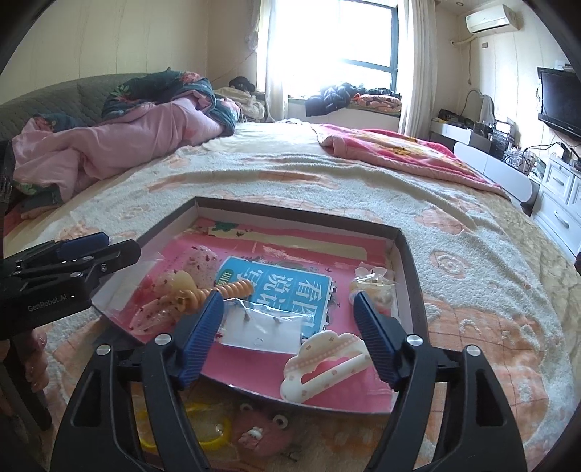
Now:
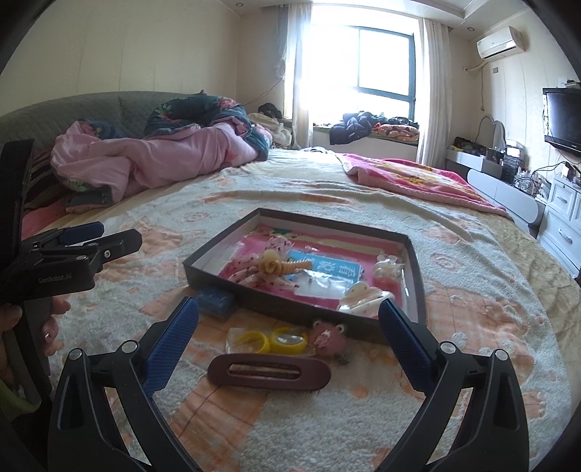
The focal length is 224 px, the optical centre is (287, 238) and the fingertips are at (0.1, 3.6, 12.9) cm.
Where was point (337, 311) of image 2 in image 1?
[277, 397]
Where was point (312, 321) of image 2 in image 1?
[239, 402]
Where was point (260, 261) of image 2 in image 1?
[172, 289]
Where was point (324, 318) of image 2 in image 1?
[256, 403]
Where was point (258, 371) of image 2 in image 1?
out of view
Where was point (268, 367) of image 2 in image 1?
out of view
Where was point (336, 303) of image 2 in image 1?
[282, 364]
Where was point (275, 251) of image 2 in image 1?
[190, 273]
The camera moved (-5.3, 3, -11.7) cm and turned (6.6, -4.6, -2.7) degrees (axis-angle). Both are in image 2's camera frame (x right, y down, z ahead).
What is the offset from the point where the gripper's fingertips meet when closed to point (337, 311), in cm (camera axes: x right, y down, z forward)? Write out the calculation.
Match in image 1: (277, 397)
Lens distortion: too large to triangulate
Depth ≈ 20.7 cm
Right of the camera ≈ 4.9 cm
Down from the camera ≈ 7.2 cm
Offset = (right, down, depth) - fingertips = (4.9, 7.2, 20.7) - (0.1, 3.6, 12.9) = (4.8, 3.6, 7.8) cm
Between the fingers? no
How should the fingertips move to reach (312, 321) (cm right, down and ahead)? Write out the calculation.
Match in image 1: (239, 402)
Lens distortion: too large to triangulate
Depth ≈ 22.2 cm
Right of the camera ≈ 2.5 cm
Down from the camera ≈ 8.7 cm
Offset = (right, down, depth) - fingertips = (2.5, 8.7, 22.2) - (0.1, 3.6, 12.9) = (2.4, 5.1, 9.3) cm
Between the fingers? no
